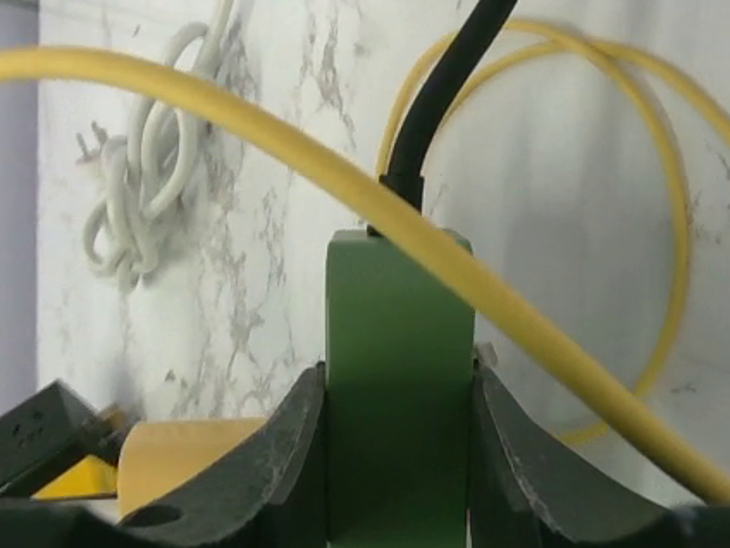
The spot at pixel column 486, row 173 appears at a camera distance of 19 cm.
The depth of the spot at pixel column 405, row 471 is 13 cm.
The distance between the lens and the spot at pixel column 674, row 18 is 15 cm.
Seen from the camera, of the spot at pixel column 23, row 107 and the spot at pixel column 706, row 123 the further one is the spot at pixel column 23, row 107.
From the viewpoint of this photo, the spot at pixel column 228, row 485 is 8 cm away.
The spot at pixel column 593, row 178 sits 16 cm from the camera.
